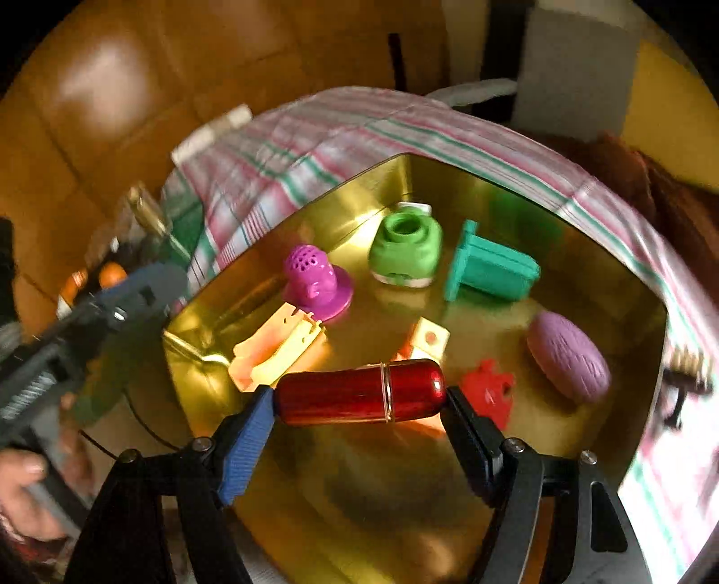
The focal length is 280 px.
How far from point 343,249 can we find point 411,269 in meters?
0.09

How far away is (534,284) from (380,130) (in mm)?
340

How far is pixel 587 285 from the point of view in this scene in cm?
16.3

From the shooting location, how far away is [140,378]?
0.22m

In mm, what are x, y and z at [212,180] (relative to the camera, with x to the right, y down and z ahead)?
(-257, -237, 402)

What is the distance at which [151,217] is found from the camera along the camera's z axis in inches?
12.43

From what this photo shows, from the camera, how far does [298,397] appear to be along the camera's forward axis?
0.351ft

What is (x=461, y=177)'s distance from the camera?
20.6 centimetres

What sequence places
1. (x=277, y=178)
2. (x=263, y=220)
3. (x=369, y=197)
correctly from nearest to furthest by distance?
1. (x=369, y=197)
2. (x=263, y=220)
3. (x=277, y=178)

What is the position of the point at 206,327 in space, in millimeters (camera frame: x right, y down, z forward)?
(-126, 11, 207)

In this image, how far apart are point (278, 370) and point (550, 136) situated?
974 millimetres

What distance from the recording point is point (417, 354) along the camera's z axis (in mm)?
156

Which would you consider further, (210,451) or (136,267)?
(136,267)

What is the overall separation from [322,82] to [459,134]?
688mm

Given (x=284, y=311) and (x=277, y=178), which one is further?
(x=277, y=178)

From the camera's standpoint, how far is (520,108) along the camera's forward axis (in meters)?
0.60

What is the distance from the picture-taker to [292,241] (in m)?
0.22

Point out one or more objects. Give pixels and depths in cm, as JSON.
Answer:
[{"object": "gold tray", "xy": [494, 206], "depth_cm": 19.8}, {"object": "magenta perforated cap", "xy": [314, 280], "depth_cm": 18.4}, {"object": "glossy red tube", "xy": [360, 393], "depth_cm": 10.3}, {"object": "teal flanged block", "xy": [490, 265], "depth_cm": 16.5}]
